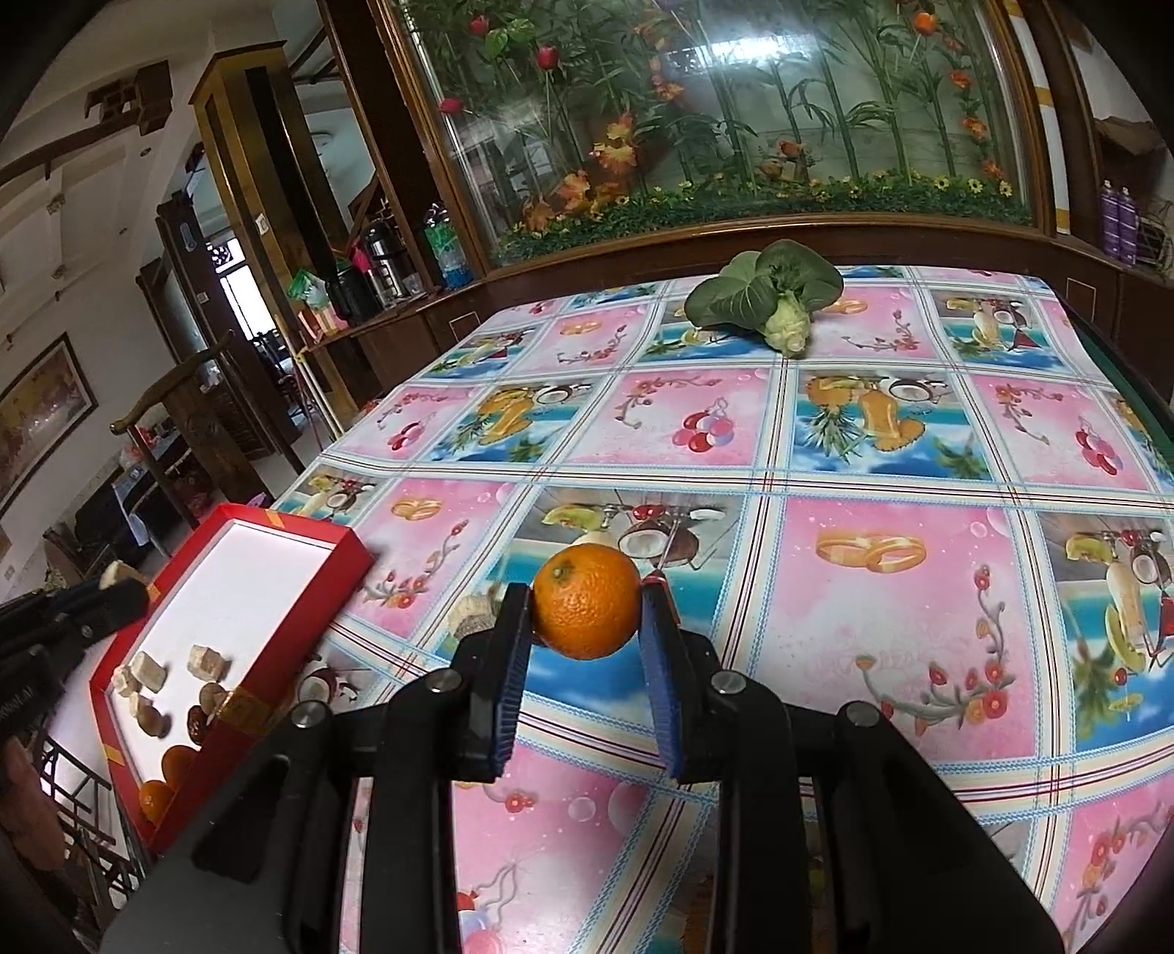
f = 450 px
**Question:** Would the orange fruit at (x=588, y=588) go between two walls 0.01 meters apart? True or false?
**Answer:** false

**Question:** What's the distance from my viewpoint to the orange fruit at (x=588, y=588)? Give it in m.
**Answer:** 0.110 meters

